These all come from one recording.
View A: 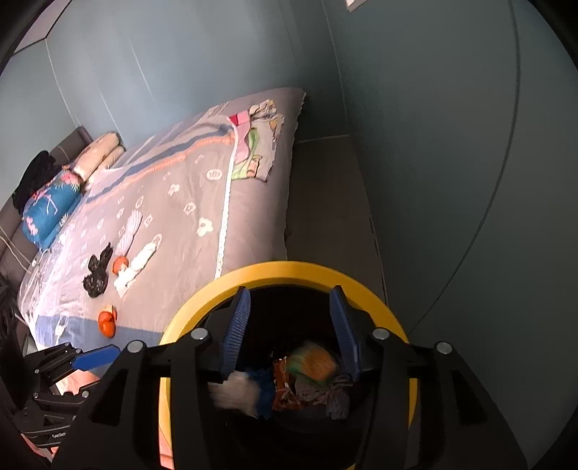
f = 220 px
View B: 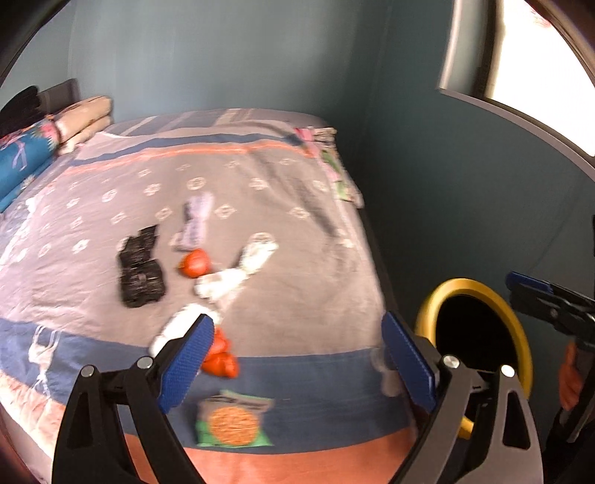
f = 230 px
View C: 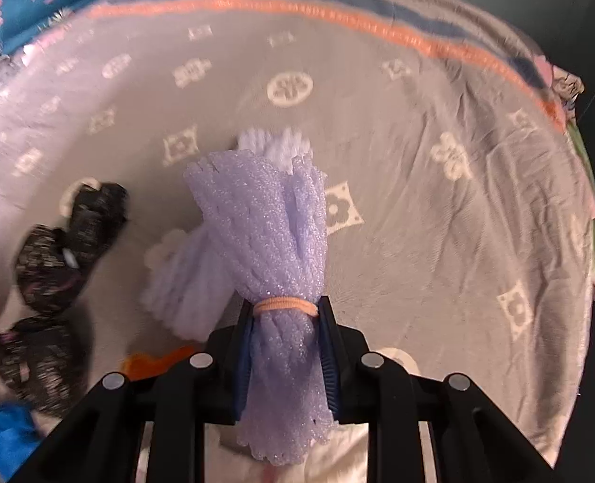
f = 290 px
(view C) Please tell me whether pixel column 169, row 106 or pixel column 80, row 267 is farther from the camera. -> pixel column 169, row 106
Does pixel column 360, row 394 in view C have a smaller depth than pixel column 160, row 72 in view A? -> yes
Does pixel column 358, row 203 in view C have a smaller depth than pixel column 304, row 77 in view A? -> yes
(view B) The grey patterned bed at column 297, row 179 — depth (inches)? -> 21.4
